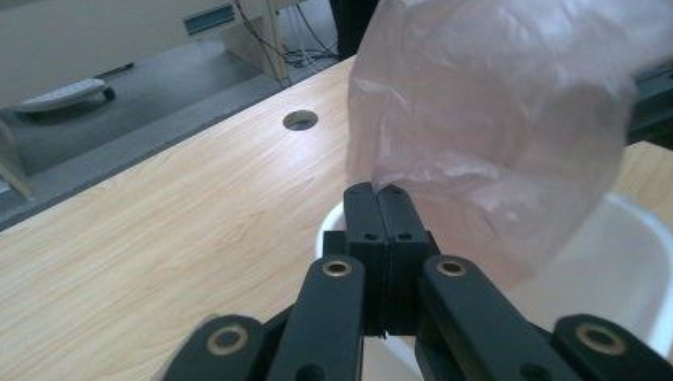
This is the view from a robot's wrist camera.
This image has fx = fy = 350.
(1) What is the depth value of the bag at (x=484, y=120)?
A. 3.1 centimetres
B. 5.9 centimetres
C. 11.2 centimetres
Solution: C
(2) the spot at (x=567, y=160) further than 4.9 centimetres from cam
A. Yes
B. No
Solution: A
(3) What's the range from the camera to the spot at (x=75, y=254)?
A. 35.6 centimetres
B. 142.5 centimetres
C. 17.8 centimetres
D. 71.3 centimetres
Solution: A
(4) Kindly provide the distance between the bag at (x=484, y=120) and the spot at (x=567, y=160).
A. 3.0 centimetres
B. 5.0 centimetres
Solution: A
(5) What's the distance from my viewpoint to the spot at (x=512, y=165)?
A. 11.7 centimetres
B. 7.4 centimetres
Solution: A
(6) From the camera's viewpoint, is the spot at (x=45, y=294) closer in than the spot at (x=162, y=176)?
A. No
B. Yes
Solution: B
